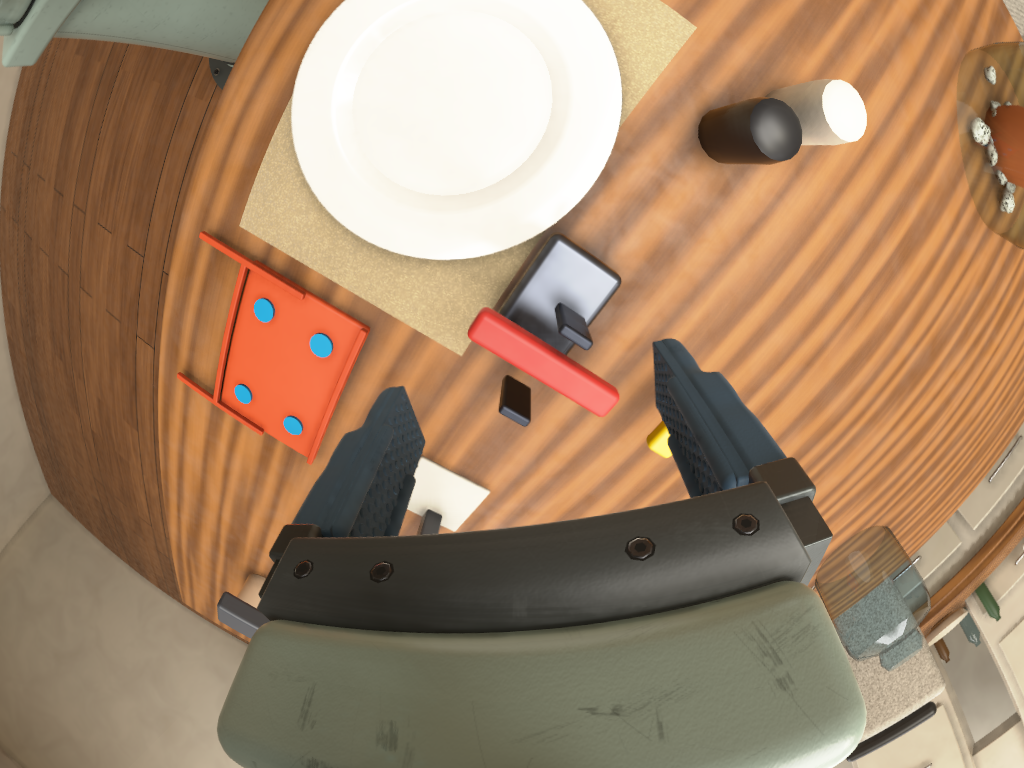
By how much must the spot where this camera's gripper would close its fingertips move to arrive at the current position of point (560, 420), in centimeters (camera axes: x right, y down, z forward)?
(4.7, 3.7, 29.8)

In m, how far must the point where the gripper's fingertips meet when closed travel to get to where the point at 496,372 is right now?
0.274

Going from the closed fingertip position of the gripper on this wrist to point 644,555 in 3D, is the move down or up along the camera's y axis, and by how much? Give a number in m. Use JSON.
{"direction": "down", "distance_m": 0.021}

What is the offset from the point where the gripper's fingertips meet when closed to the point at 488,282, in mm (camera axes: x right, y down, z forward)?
(-30, -102, 226)

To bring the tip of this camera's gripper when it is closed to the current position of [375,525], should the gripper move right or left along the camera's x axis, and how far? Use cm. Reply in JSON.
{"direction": "left", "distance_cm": 4.8}

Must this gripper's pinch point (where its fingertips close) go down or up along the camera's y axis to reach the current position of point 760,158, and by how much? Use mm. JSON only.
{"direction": "up", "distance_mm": 175}

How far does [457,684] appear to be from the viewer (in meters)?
0.042

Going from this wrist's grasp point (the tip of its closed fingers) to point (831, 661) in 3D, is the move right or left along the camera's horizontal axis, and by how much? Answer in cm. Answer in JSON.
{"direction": "right", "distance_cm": 3.2}

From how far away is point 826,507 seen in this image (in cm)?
52.1

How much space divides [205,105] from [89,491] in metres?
3.400

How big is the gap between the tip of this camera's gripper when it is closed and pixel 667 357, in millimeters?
53

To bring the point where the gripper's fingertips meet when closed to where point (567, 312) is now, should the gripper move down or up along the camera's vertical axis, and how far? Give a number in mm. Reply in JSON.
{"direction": "up", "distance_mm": 65}

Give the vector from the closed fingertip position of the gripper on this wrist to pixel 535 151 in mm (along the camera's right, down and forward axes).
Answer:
(13, -207, 159)

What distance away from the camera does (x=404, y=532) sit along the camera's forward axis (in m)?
0.560

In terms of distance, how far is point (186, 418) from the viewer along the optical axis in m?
0.485

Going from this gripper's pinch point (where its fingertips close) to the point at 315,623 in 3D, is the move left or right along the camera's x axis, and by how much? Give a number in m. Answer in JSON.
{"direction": "left", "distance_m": 0.041}

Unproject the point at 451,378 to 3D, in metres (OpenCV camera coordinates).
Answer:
(-0.065, -0.006, 0.431)

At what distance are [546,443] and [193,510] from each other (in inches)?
27.76

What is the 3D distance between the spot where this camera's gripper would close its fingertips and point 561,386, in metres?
0.180

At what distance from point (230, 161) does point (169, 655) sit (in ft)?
15.122
